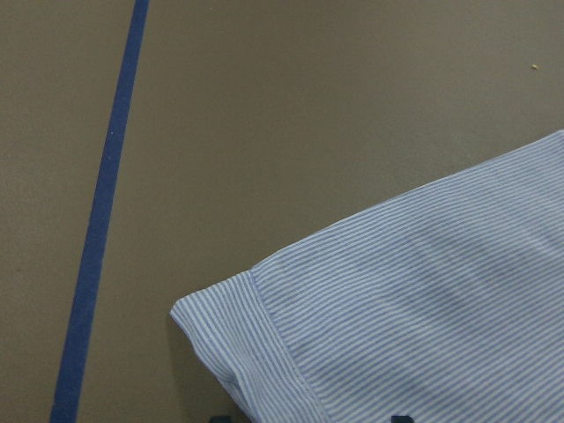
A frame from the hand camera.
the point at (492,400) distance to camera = 183 millimeters
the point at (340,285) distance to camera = 203 millimeters
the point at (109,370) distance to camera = 172 millimeters
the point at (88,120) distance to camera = 241 millimeters
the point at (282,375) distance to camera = 174 millimeters
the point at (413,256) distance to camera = 220 millimeters
